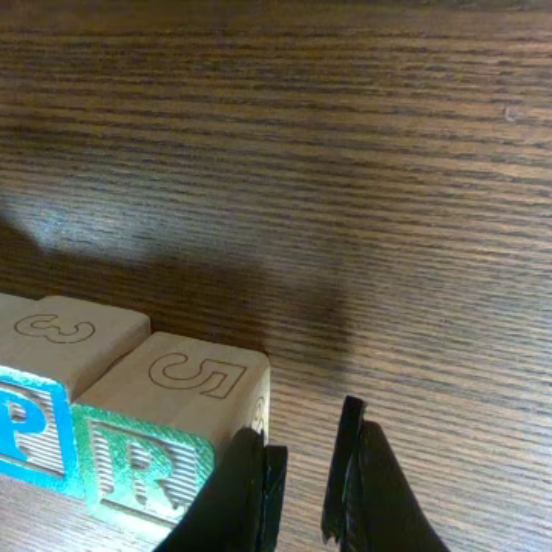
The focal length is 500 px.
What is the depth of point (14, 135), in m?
0.11
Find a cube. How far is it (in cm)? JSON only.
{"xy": [161, 414], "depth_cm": 9.1}
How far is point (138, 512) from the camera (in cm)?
9.8
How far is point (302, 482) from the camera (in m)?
0.12
